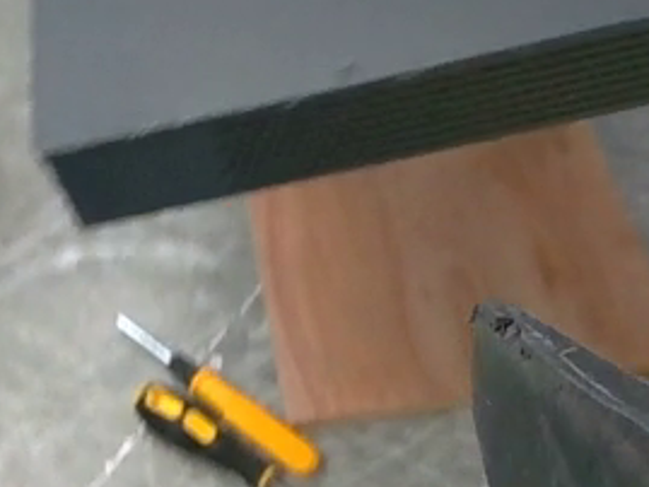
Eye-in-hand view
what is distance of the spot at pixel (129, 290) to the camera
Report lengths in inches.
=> 24.9 in.
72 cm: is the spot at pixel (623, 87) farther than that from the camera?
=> No.
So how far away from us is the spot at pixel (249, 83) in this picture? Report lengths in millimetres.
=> 320 mm.
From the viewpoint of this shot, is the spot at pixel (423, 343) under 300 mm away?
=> No.
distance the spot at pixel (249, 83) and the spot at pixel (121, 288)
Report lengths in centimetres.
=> 33.8 cm.
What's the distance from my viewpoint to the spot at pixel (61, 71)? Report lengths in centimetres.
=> 33.3 cm.
